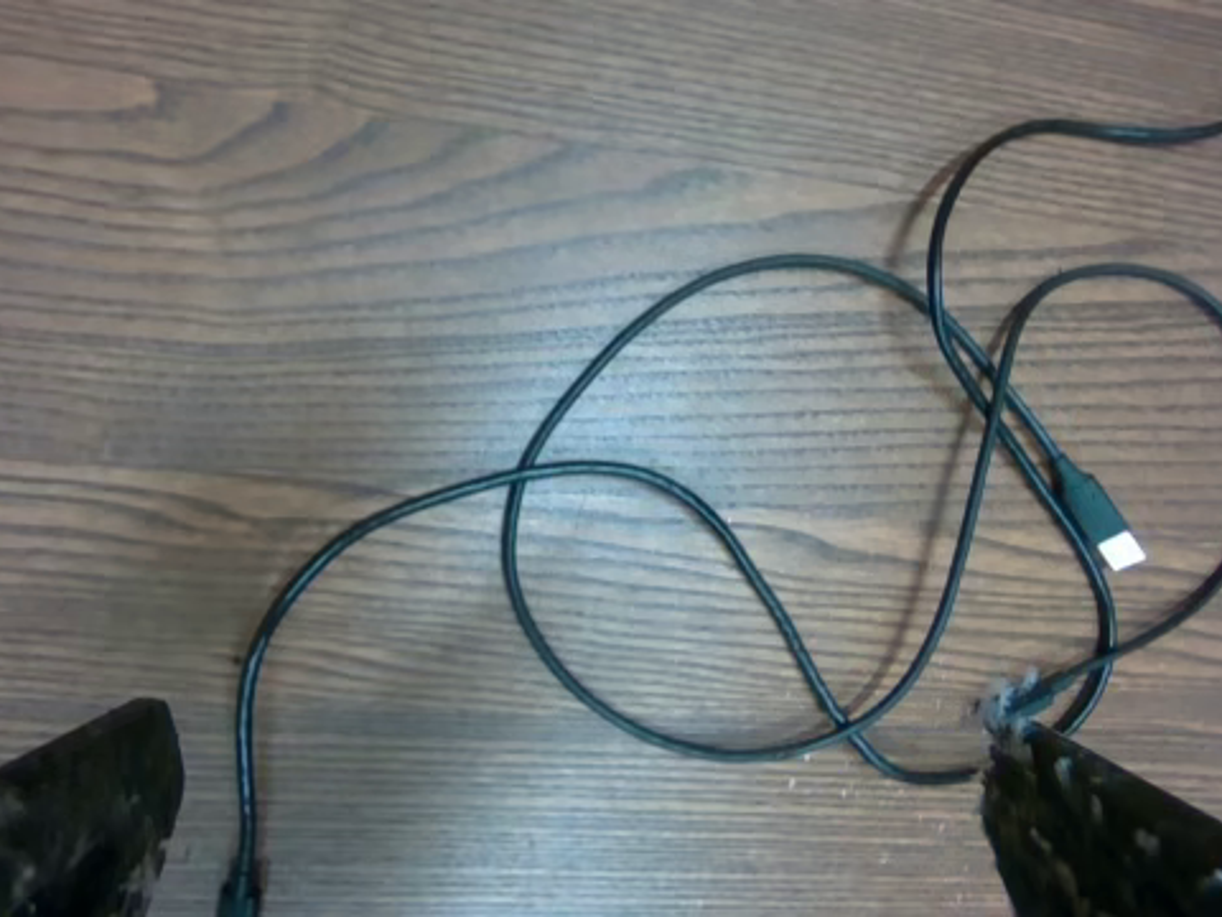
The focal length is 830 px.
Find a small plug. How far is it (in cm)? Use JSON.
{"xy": [1083, 495], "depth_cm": 30.5}
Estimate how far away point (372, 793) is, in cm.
26.3
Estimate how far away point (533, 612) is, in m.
0.274
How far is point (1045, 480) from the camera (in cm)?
30.9
